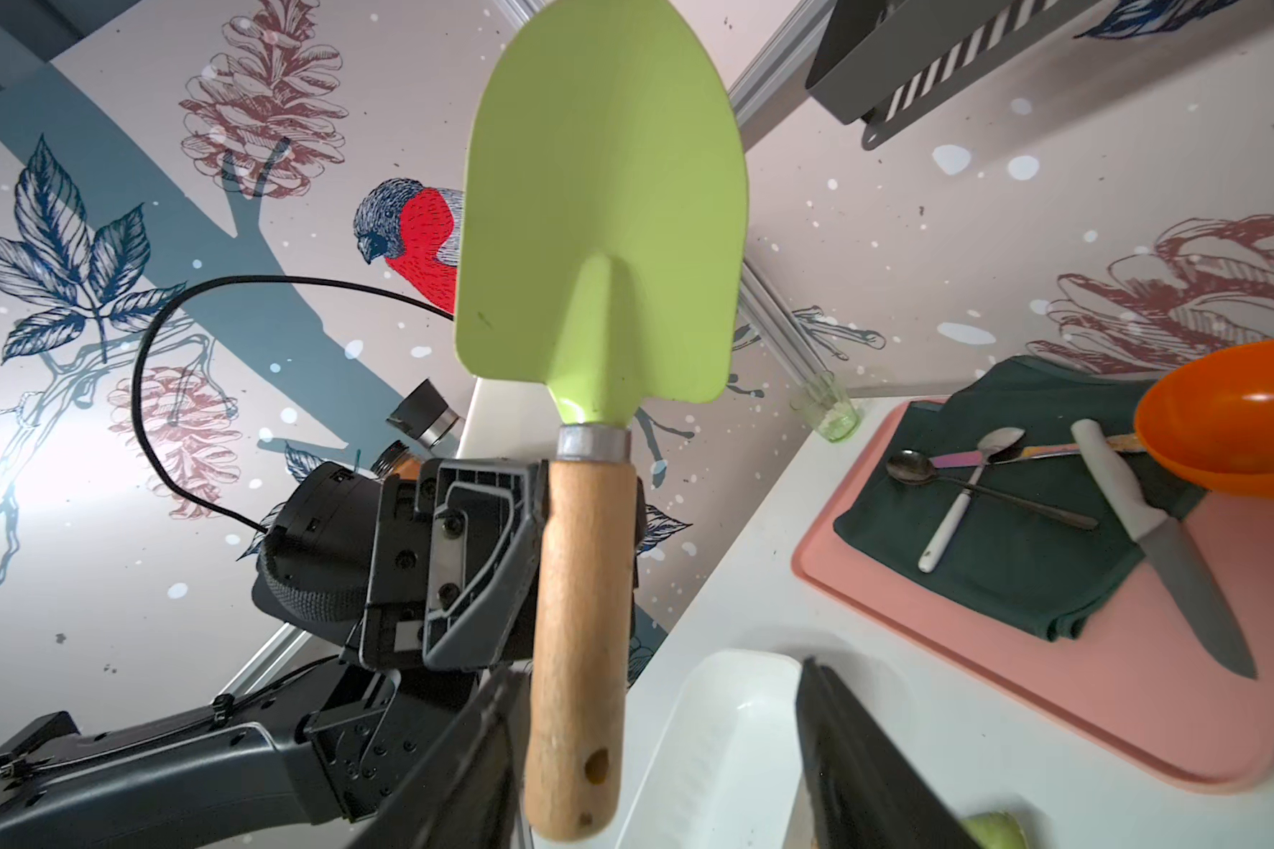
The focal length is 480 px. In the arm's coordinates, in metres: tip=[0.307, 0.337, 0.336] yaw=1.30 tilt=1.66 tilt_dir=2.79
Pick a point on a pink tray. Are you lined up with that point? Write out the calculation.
Pink tray: at (1132, 682)
Spot straight below the gripper: below the picture
Offset right in the picture ≈ 0.121 m
Offset up in the picture ≈ 0.158 m
Picture right, in the arm's axes = (cos(yaw), sin(yaw)) = (cos(1.30), sin(1.30)) = (0.267, 0.964)
Picture up, in the arm's axes = (-sin(yaw), cos(yaw)) = (-0.964, 0.267)
Move = offset right × picture right + offset up × picture up = 0.121 × (0.267, 0.964) + 0.158 × (-0.964, 0.267) = (-0.120, 0.159) m
New position = tip + move = (0.307, 0.337) + (-0.120, 0.159) = (0.187, 0.496) m
Distance to move = √((-0.120)² + 0.159²) = 0.199 m
Lined up (within 0.02 m)? 0.199 ≥ 0.02, so no
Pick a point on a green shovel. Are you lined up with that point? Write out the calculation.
Green shovel: at (605, 222)
Spot straight below the gripper: below the picture
Offset right in the picture ≈ 0.042 m
Offset up in the picture ≈ 0.047 m
Picture right, in the arm's axes = (cos(yaw), sin(yaw)) = (cos(1.30), sin(1.30)) = (0.267, 0.964)
Picture up, in the arm's axes = (-sin(yaw), cos(yaw)) = (-0.964, 0.267)
Move = offset right × picture right + offset up × picture up = 0.042 × (0.267, 0.964) + 0.047 × (-0.964, 0.267) = (-0.034, 0.053) m
New position = tip + move = (0.307, 0.337) + (-0.034, 0.053) = (0.273, 0.390) m
Distance to move = √((-0.034)² + 0.053²) = 0.063 m
Lined up (within 0.02 m)? 0.063 ≥ 0.02, so no
